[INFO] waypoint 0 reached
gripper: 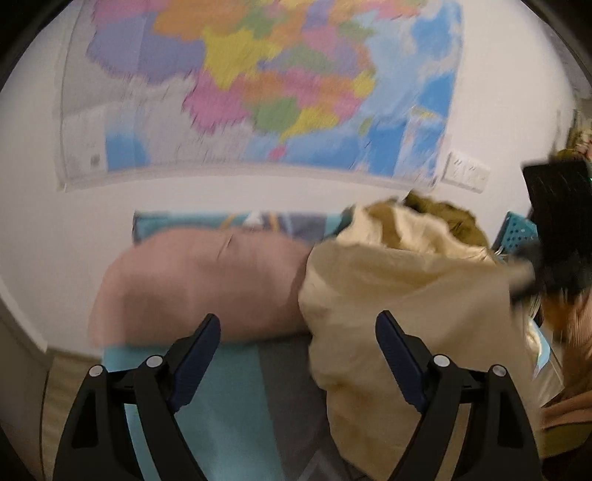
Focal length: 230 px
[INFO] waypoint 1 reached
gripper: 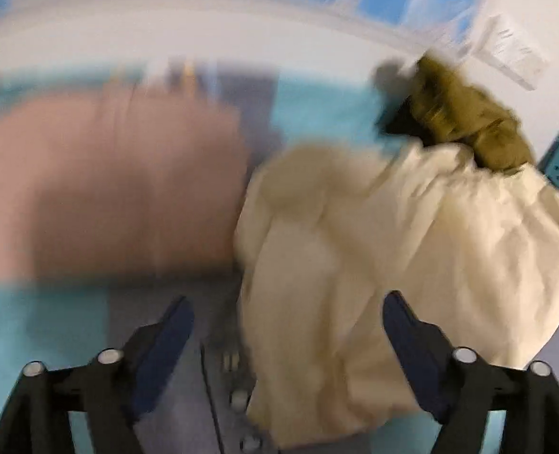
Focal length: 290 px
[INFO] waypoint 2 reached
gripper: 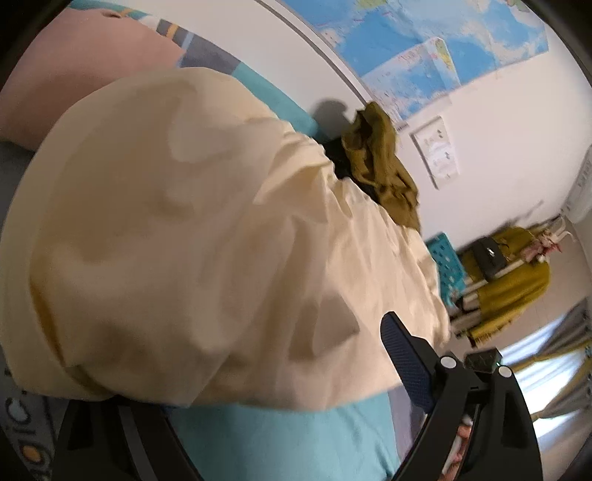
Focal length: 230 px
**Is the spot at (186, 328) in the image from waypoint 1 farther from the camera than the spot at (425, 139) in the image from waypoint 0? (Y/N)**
N

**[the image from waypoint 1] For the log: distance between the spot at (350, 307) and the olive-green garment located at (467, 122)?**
0.339 meters

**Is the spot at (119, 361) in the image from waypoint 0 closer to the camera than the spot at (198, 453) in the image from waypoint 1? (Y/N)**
N

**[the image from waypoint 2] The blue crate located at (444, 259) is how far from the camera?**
0.813 meters

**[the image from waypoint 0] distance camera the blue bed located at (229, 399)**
0.211 meters

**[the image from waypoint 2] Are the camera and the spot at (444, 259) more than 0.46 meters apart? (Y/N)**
Y

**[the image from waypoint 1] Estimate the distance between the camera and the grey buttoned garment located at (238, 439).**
0.151 meters

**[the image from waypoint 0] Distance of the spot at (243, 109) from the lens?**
0.356 meters

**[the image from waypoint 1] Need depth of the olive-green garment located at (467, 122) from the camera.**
0.335 meters

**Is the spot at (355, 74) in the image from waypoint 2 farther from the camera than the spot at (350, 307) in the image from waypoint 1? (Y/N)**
Y

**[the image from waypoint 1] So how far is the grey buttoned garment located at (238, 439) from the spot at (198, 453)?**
0.028 meters

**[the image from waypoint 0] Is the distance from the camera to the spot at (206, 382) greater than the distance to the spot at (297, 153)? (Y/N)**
N

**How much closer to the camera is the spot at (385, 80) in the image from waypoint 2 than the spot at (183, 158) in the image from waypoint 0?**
0.096 meters

